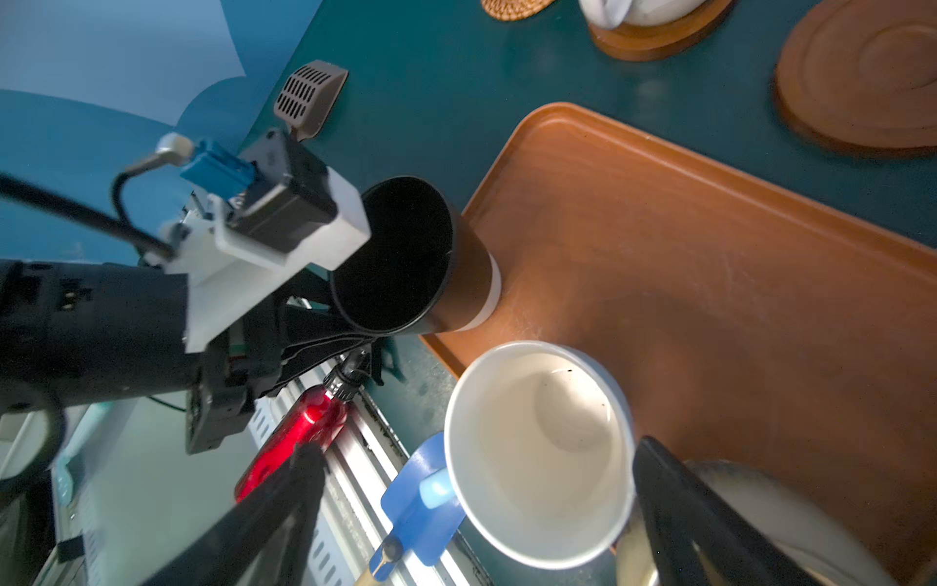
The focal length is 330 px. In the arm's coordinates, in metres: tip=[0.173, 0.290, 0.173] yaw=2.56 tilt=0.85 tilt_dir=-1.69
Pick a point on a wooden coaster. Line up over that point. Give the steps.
Wooden coaster: pixel (632, 43)
Spot straight below the gripper: (568, 403)
Offset right in the picture ≈ 0.071 m
Offset up in the picture ≈ 0.252 m
Picture right, in the arm's axes = (cos(yaw), sin(yaw)) = (cos(2.56), sin(2.56)) = (-0.836, 0.549)
Picture up, in the arm's axes = (-sin(yaw), cos(yaw)) = (-0.549, -0.836)
Move = offset right × picture right + offset up × picture up = 0.071 × (-0.836, 0.549) + 0.252 × (-0.549, -0.836) = (-0.198, -0.172) m
New position = tip + move = (0.173, 0.290) + (-0.198, -0.172) = (-0.025, 0.118) m
Distance to move = √((-0.198)² + (-0.172)²) = 0.262 m
Lined up before the move (within 0.02 m)? 0.262 ≥ 0.02, so no
